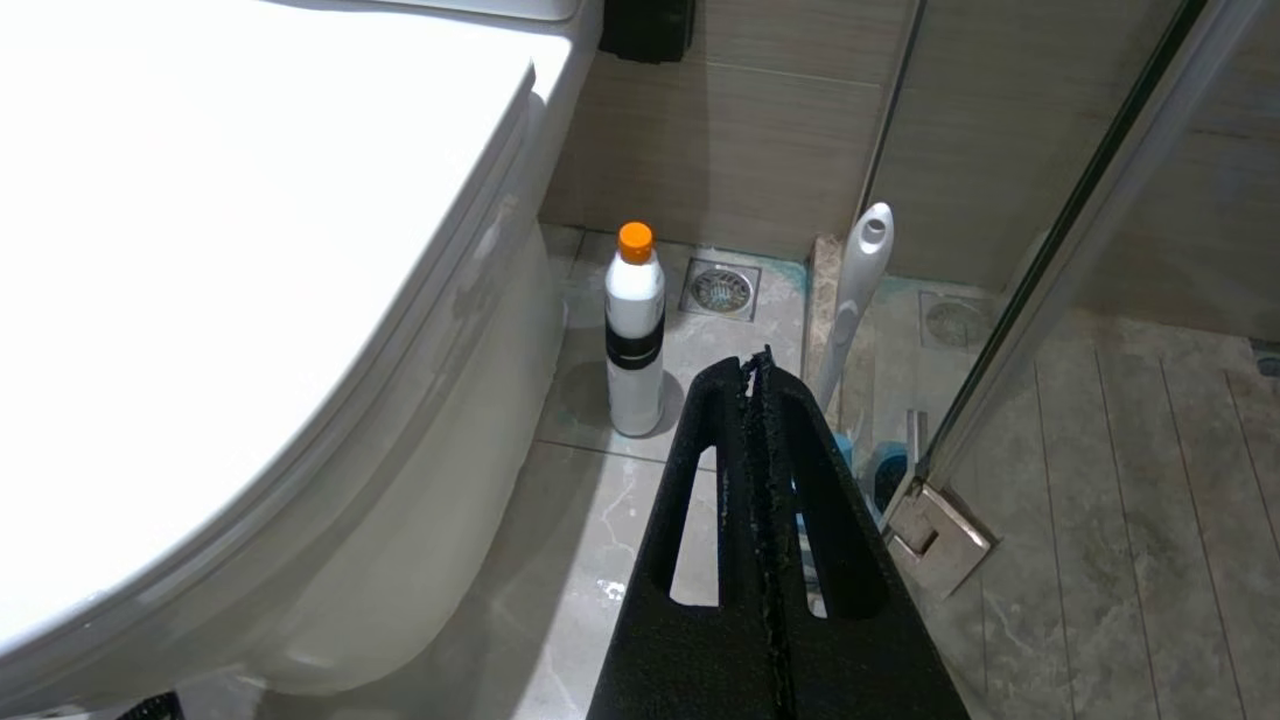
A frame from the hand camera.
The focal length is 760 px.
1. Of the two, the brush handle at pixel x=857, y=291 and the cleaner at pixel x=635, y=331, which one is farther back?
cleaner
